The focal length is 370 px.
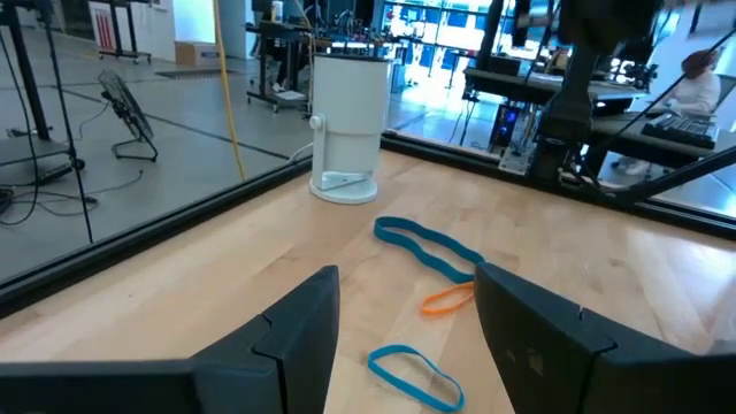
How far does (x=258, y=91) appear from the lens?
4294 millimetres

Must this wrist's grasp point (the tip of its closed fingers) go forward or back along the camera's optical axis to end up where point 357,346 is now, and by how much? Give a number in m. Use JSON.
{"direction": "forward", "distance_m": 0.192}

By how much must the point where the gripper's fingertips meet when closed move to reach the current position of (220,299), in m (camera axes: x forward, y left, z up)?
(0.219, 0.144, -0.059)

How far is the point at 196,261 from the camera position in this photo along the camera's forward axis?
0.371 m

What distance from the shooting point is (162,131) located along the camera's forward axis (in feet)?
10.354

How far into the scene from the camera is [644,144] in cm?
101.0

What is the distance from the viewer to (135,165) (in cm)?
249.4

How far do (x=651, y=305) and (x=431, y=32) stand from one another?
378.6 cm

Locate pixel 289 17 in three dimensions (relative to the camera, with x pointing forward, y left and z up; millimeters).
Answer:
(3911, 864, 2040)

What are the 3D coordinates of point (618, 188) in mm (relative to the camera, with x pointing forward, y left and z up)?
(700, -468, 43)

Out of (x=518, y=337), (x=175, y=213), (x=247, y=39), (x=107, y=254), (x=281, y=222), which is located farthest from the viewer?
(x=247, y=39)

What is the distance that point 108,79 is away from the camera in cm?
257.0

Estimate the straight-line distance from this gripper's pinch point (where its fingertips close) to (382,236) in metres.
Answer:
0.350

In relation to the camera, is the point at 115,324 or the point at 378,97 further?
the point at 378,97

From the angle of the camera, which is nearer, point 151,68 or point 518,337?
point 518,337

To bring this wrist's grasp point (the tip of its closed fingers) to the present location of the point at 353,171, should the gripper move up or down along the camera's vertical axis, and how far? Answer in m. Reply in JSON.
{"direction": "up", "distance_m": 0.074}

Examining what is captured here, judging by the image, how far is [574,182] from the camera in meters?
0.710

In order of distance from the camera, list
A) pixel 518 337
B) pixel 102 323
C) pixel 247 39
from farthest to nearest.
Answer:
pixel 247 39
pixel 102 323
pixel 518 337

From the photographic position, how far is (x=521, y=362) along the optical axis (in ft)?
0.261

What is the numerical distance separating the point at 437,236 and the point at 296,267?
0.594 feet

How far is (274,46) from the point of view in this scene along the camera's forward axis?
417.0 cm

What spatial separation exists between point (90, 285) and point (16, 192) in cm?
232.8

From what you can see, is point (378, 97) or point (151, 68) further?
point (151, 68)

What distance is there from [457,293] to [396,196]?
9.38 inches

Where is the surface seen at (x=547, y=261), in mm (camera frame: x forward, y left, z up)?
(462, -220, -63)

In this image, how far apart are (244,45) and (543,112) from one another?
15.815ft

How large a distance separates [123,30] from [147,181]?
3.531 meters
